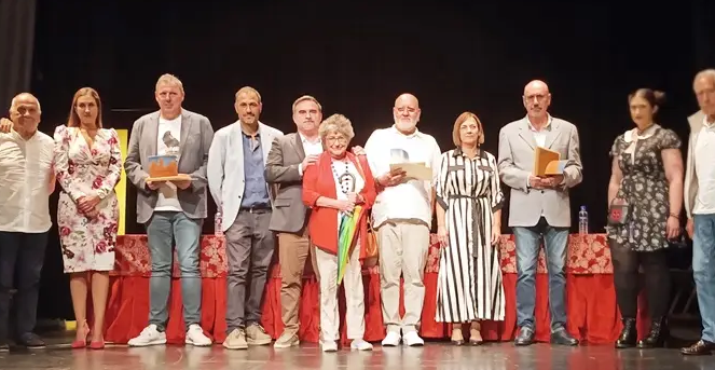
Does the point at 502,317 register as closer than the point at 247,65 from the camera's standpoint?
Yes

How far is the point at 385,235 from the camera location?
177 inches

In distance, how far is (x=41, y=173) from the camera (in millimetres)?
4552

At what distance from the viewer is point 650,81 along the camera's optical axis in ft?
20.4

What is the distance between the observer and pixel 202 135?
4.63 m

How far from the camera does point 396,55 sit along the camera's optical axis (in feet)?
20.7

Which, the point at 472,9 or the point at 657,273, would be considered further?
the point at 472,9

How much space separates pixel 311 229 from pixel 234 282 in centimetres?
61

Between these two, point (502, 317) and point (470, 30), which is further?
point (470, 30)

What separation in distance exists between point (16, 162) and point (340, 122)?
1.94 metres

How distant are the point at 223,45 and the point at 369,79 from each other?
125 centimetres

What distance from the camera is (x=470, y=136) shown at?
4.66 meters

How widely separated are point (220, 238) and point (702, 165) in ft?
9.50

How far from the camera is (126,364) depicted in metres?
3.64

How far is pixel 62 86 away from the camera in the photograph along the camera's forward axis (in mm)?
6024

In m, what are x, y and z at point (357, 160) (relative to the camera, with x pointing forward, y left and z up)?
(4.32, 0.00, 0.14)

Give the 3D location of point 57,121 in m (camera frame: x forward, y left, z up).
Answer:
(6.03, 2.39, 0.51)

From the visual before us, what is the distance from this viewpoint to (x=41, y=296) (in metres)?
5.94

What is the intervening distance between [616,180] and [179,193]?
2679 mm

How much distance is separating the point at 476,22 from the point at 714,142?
2.70 m

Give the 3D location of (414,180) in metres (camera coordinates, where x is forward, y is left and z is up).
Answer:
(4.48, -0.34, 0.03)
